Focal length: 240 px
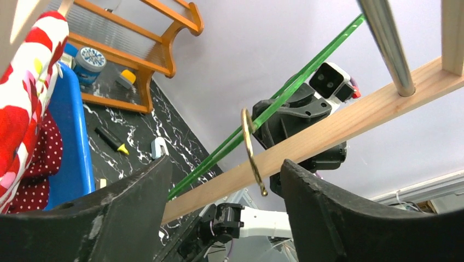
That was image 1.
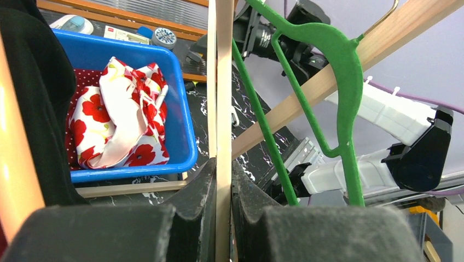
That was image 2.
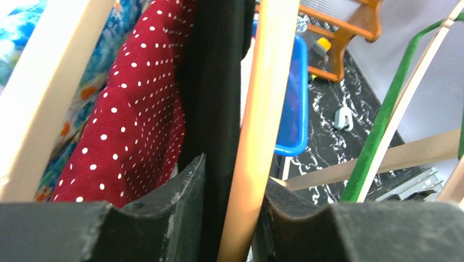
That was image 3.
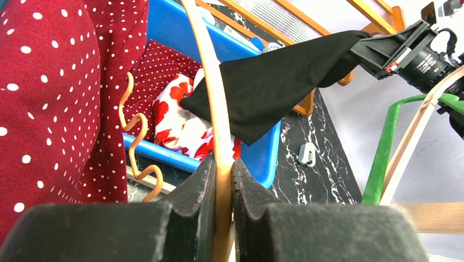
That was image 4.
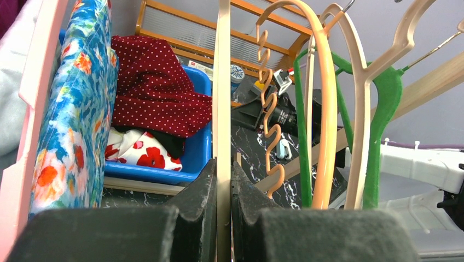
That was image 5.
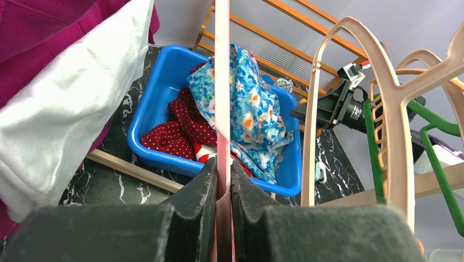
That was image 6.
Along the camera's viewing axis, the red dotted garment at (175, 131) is 22.2 inches out.
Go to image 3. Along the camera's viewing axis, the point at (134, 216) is 1.7 inches out.
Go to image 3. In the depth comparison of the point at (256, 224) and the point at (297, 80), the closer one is the point at (256, 224).
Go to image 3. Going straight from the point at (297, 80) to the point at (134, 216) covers 21.2 inches.
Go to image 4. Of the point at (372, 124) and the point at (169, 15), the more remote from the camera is the point at (372, 124).
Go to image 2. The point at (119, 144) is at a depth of 15.9 inches.
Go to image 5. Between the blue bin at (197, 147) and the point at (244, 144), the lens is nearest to the blue bin at (197, 147).
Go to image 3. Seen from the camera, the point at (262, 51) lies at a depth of 3.3 inches.
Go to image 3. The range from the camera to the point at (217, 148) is 5.0 inches.
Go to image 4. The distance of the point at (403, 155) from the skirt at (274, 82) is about 9.8 inches.
